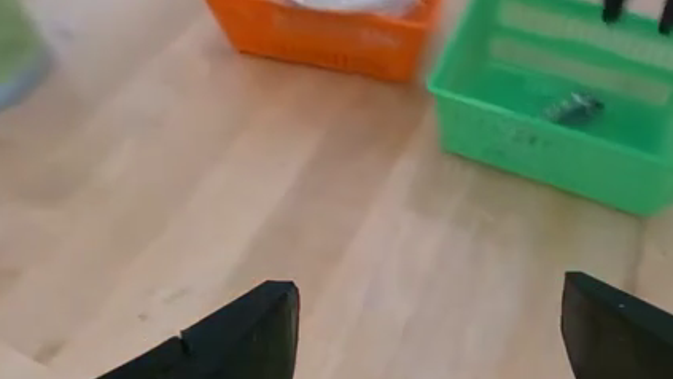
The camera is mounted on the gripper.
**What's the distance from my viewpoint to point column 134, row 231? Answer in centimeters. Answer in a sentence.**
The distance between the lens and point column 134, row 231 is 29.1 cm.

**Depth estimate for point column 579, row 80, please. Answer in centimeters. Answer in a sentence.**
Seen from the camera, point column 579, row 80 lies at a depth of 33.6 cm.

**How much extra depth does point column 608, row 86 have over point column 86, row 277? Answer in centimeters. Answer in a sentence.**
The range offset of point column 608, row 86 beyond point column 86, row 277 is 5.4 cm.

